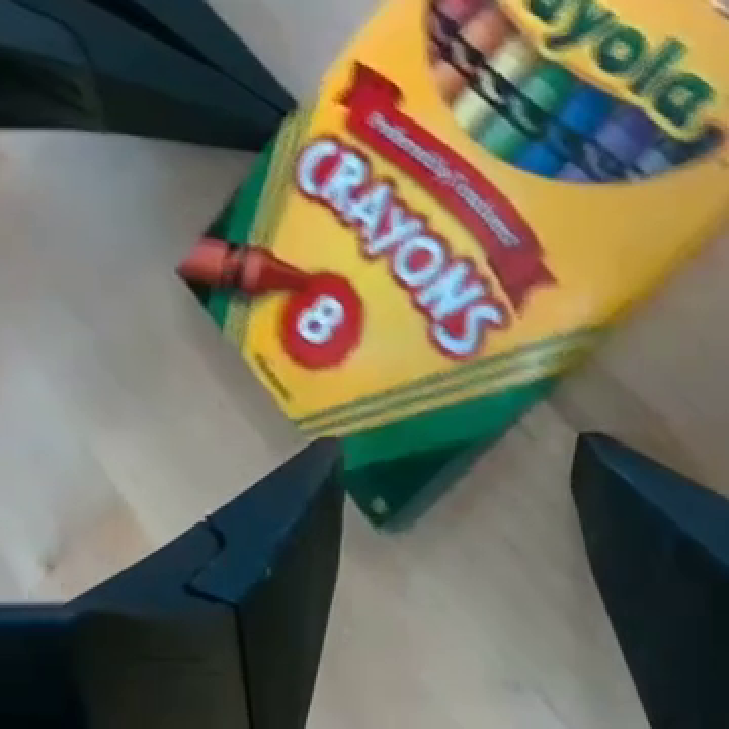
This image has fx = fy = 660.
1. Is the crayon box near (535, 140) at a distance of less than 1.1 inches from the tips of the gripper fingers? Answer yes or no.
No.
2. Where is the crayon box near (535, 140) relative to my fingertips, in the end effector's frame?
Right 0.4 inches, up 2.0 inches and forward 0.7 inches.
